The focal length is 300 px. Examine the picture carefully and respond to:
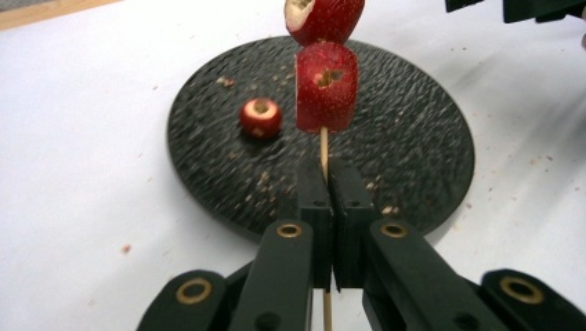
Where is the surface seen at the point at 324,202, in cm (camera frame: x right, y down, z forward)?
(0.8, 0.9, 7.4)

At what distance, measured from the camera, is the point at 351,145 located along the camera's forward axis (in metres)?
0.214

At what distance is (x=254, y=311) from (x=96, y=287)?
0.485 ft

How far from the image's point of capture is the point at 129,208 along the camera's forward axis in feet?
0.601

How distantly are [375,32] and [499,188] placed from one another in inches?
8.43

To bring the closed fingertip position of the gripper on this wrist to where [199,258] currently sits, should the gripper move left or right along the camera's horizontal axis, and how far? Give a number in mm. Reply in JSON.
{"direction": "left", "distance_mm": 62}

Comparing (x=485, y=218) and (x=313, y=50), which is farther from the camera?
(x=485, y=218)

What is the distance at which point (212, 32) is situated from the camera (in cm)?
31.3

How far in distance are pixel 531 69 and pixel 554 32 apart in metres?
0.105

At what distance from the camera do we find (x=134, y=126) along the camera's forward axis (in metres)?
0.226

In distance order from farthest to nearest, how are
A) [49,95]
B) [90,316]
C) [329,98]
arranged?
[49,95], [90,316], [329,98]

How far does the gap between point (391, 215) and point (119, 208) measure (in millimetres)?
163

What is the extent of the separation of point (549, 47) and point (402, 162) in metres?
0.279

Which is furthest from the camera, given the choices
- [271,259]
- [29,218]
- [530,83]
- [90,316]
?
[530,83]

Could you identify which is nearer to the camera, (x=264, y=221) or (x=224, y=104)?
(x=264, y=221)

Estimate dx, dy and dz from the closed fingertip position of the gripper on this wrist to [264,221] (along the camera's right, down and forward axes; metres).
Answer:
(-0.025, 0.022, 0.048)

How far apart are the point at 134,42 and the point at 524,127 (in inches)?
14.36

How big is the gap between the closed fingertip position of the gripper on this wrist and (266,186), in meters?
0.074

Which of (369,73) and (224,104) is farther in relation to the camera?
(369,73)

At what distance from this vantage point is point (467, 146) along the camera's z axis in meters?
0.201

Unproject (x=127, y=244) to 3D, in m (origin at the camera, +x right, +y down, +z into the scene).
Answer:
(-0.094, 0.045, 0.170)

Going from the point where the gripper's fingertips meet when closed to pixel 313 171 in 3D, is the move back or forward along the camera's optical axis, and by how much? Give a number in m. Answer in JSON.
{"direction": "back", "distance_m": 0.027}

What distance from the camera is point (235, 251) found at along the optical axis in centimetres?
17.1

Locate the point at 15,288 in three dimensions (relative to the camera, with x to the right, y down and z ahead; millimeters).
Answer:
(-142, 63, 153)

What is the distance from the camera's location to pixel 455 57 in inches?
12.24

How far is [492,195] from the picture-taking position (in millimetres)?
204

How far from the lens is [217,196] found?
0.168 metres
